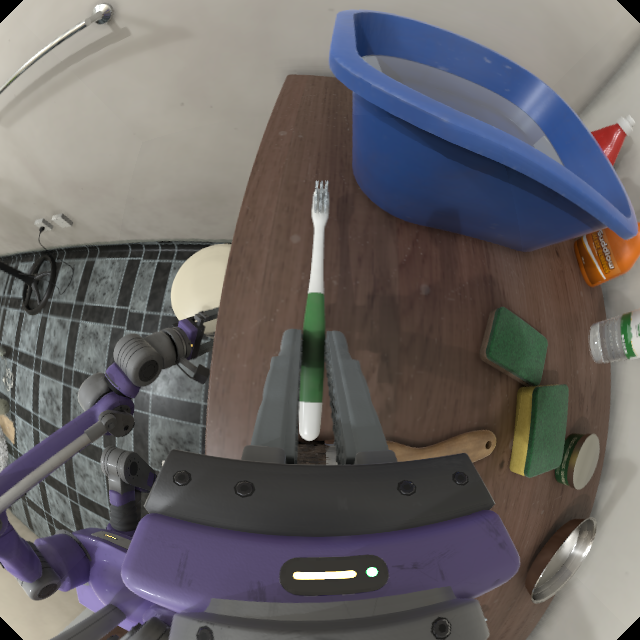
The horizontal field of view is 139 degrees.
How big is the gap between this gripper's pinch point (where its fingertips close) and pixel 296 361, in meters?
0.043

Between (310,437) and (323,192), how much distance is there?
0.182 meters

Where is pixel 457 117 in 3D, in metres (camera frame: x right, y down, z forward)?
(0.072, -0.106, 0.095)

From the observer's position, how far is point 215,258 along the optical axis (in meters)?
0.612

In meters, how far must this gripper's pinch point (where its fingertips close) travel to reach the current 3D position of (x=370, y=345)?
0.070

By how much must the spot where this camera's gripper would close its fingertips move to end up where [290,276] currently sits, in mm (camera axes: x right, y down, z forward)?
(-22, -52, 60)

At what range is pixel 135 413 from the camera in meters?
0.862

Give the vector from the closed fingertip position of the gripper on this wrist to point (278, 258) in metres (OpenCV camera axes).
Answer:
(-0.033, -0.069, 0.063)

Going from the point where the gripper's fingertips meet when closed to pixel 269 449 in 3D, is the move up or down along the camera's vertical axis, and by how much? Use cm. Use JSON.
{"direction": "down", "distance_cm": 2.3}

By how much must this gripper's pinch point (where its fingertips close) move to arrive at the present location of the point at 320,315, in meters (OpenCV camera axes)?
(0.004, -0.017, -0.001)

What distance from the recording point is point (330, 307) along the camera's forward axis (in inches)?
8.82

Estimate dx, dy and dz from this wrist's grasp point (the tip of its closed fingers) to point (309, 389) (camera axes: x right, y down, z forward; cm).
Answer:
(-0.2, 2.8, -1.3)

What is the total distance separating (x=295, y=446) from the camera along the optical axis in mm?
79

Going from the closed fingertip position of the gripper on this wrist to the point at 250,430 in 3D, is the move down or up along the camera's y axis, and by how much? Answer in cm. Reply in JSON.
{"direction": "down", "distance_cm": 7.6}

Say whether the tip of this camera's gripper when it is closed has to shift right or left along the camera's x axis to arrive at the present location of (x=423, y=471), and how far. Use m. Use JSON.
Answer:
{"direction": "right", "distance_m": 0.030}

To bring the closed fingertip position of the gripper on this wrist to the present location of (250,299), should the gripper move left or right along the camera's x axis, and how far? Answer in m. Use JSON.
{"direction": "left", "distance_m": 0.056}

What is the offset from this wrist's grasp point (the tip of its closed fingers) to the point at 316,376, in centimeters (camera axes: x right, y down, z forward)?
(0.2, 2.0, -1.1)

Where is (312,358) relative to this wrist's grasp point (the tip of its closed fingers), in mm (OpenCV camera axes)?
(0, 9, -9)
